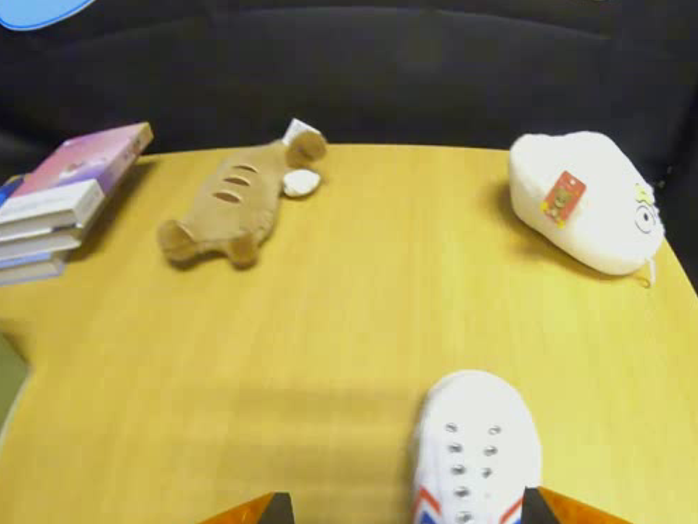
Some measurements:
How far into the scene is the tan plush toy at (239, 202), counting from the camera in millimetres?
494 millimeters

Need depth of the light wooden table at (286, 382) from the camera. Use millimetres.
360 millimeters

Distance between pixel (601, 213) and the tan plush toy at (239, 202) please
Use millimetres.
367 millimeters

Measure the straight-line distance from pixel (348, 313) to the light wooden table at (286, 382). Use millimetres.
95 millimeters

